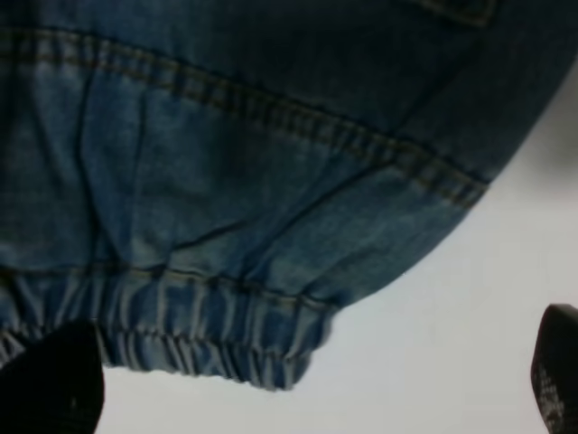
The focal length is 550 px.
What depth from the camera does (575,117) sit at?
13.8 centimetres

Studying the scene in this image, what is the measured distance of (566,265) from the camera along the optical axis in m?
0.151
